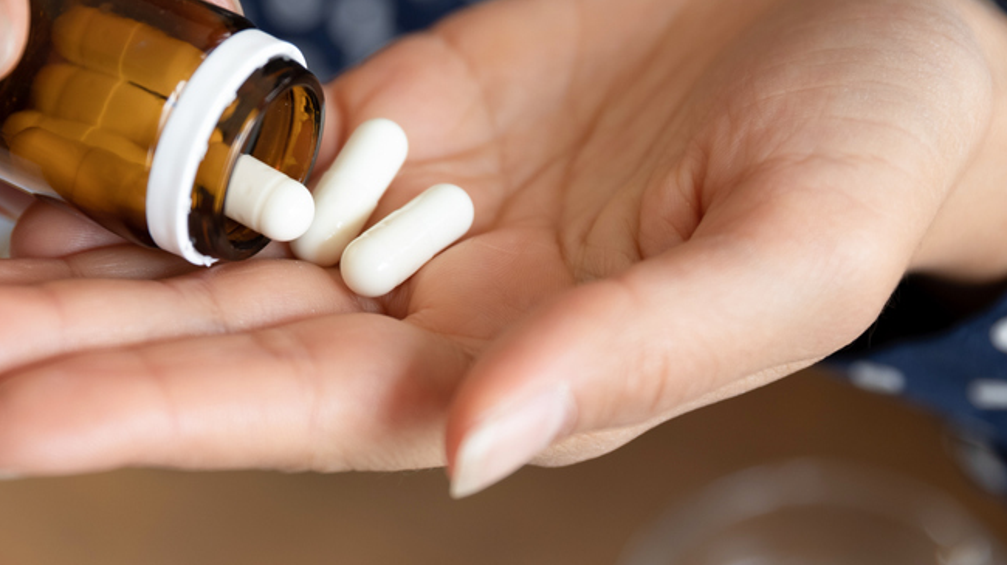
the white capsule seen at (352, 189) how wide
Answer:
About 0.009 m.
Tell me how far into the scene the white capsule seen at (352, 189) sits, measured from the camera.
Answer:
About 0.278 m.
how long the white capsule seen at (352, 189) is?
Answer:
About 0.023 m.
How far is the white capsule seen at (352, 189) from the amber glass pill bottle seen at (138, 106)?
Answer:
About 0.041 m.
